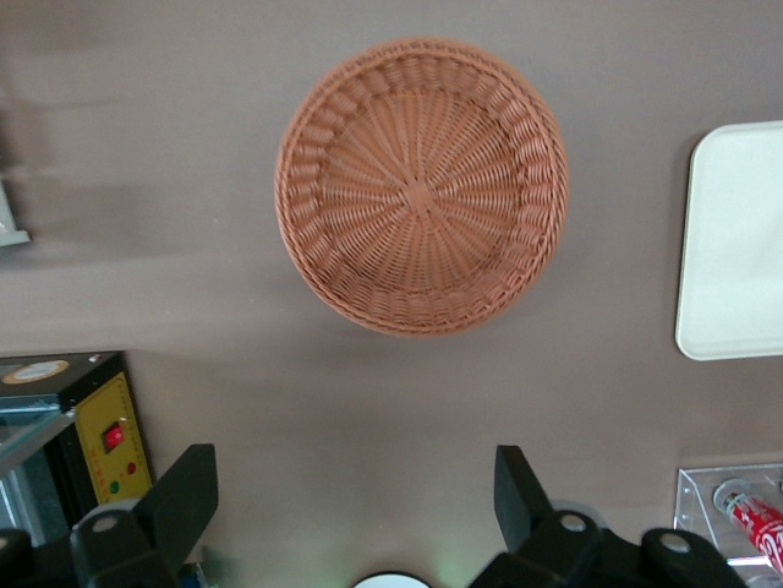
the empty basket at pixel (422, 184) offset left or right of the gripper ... right by 0.044 m
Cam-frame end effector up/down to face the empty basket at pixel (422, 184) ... up
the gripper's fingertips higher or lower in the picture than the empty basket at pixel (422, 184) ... lower
